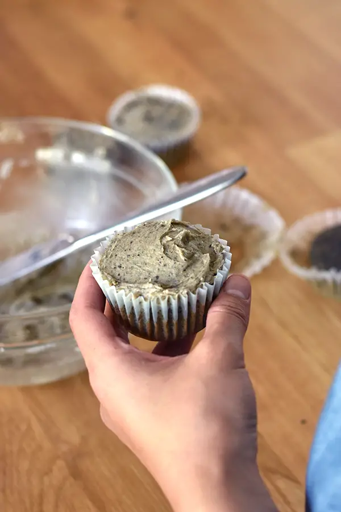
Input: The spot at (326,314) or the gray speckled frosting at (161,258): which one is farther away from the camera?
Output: spot at (326,314)
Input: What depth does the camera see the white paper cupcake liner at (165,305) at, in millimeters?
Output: 382
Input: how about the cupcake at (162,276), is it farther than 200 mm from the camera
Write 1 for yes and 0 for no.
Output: 1
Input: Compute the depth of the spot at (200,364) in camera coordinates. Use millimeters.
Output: 354
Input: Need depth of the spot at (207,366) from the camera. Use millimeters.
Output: 352
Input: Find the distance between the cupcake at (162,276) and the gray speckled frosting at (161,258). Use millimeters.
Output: 9
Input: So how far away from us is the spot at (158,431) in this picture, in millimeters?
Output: 349
